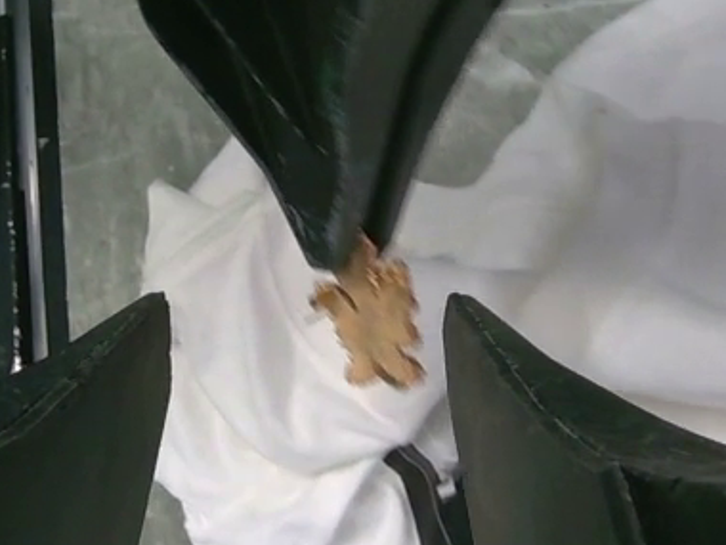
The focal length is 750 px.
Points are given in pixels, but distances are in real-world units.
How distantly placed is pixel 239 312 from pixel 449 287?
10.3cm

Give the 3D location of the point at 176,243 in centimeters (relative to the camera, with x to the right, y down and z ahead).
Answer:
(-8.4, -1.3, 33.4)

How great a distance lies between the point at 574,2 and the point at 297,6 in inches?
7.78

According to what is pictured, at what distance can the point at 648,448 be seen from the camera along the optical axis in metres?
0.077

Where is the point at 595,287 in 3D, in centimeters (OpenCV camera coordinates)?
(6.6, 0.4, 21.6)

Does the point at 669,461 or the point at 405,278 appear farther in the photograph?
the point at 405,278

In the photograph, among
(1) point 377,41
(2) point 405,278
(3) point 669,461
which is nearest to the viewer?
(3) point 669,461

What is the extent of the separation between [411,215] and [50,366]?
22.4cm

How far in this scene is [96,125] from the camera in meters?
0.417

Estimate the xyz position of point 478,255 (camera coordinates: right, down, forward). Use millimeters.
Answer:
(40, -6, 263)

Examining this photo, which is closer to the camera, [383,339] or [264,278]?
[383,339]

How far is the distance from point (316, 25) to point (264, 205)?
0.176 meters

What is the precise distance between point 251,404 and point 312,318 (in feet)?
0.142

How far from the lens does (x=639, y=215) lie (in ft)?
0.737

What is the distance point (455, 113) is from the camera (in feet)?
1.050

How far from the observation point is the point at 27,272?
1.424 ft

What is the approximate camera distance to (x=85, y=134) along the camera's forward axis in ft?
1.378

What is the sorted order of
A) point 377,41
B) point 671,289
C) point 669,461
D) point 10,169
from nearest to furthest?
point 669,461 < point 377,41 < point 671,289 < point 10,169

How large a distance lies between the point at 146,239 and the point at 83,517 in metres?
0.308

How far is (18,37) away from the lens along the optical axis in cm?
45.8

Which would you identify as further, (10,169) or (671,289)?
(10,169)

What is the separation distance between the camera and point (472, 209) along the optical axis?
288 mm

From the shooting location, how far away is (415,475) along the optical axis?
12.07 inches
